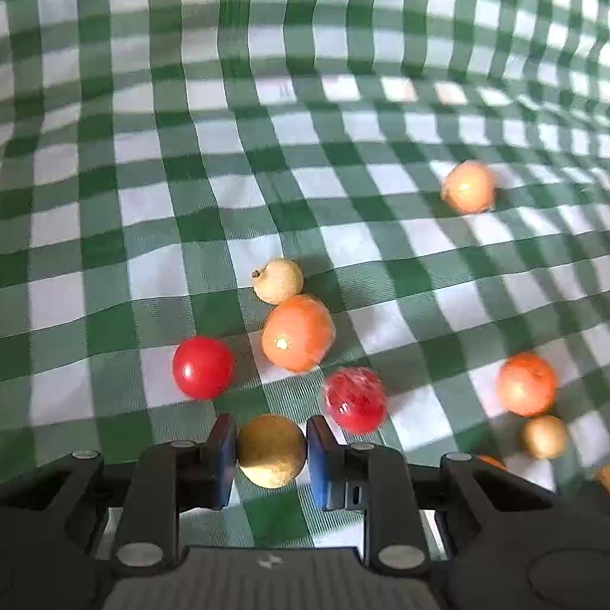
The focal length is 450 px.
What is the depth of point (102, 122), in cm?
29.0
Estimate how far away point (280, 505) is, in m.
0.189
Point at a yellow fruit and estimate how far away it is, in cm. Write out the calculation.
Position in the image: (271, 443)
Edge pixels: (271, 414), (271, 488)
Size in the image = 488 - 414 = 74 px
Actual size ≈ 2.3 cm
Depth = focal length · actual size / size in the image = 450 · 2.3 / 74 = 14.0 cm
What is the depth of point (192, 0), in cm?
29.2
